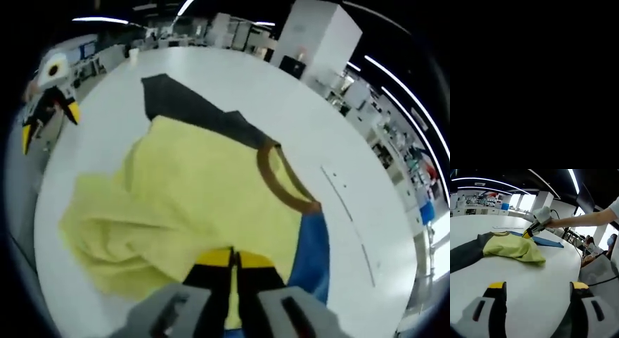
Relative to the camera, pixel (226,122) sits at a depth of 24.0 cm.
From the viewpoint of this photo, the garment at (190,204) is 15.5 cm away.
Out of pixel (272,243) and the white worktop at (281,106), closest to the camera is pixel (272,243).
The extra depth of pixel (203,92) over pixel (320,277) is 18.8 cm.
